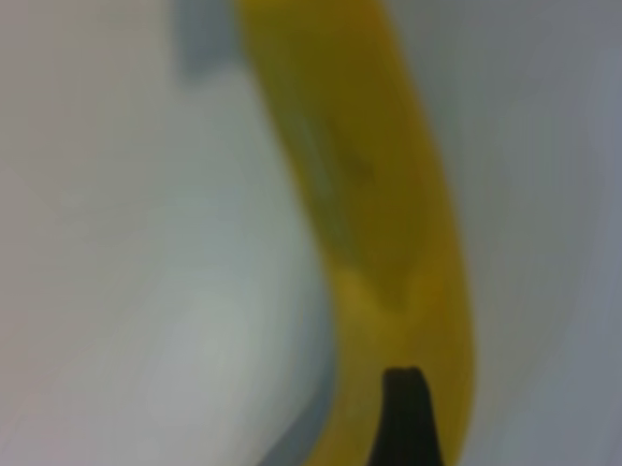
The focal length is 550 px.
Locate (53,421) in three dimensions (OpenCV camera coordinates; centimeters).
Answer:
(-10.4, 7.6, 22.5)

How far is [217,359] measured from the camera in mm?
223

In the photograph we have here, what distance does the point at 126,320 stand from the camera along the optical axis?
8.60 inches

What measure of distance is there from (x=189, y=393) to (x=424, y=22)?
0.170 metres

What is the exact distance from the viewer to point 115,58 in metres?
0.198

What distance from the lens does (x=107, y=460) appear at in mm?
230

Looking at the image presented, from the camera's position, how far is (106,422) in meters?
0.227

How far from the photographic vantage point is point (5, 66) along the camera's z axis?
0.647 feet

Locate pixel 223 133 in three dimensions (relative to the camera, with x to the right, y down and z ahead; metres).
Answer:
(-0.032, -0.037, 0.205)

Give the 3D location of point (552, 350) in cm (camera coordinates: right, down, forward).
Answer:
(9.9, 4.8, 23.0)

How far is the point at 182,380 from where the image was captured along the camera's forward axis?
224 mm

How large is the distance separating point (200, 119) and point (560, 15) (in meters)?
0.137

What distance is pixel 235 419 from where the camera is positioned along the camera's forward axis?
0.747 ft

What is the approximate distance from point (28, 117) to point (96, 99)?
2.5 centimetres

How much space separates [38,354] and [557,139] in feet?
0.718

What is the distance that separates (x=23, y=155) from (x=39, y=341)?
0.240 ft

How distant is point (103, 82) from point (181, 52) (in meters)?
0.030

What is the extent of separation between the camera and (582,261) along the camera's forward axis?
0.223m
